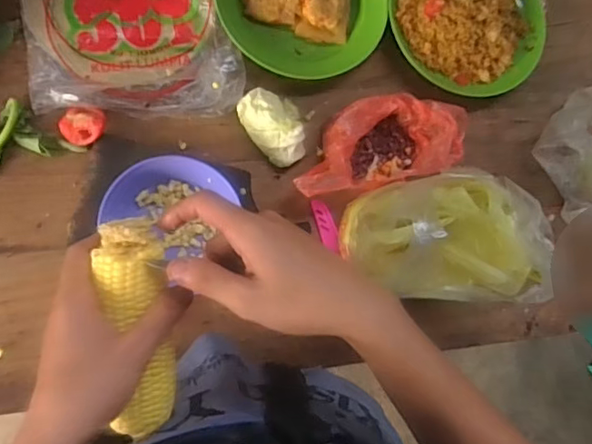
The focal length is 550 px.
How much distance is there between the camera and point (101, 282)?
357 mm

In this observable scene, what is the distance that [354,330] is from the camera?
332mm

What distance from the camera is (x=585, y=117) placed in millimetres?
676

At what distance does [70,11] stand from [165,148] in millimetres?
200

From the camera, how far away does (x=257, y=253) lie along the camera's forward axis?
0.333m

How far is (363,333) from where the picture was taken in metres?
0.332

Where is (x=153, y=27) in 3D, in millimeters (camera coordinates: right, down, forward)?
(-174, -238, 664)

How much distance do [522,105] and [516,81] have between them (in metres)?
0.061

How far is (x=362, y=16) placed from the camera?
2.375 ft

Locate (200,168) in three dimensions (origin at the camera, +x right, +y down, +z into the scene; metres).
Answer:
(-0.106, -0.059, 0.603)

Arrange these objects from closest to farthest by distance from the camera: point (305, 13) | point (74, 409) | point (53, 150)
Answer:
point (74, 409), point (53, 150), point (305, 13)

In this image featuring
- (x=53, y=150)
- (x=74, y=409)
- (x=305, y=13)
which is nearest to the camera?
(x=74, y=409)

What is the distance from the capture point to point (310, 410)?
0.422 meters

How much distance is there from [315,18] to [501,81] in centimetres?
26.8

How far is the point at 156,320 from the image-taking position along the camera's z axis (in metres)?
0.354

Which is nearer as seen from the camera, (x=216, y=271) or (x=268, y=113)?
(x=216, y=271)

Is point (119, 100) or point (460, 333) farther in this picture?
point (460, 333)

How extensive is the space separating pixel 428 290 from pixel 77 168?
40.8cm

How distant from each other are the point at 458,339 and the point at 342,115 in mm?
321

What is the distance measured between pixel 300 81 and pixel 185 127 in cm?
15.6

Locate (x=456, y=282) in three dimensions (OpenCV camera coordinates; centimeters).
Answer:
(16.7, 6.3, 57.8)

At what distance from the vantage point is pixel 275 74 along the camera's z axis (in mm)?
680

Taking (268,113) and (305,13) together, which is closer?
(268,113)
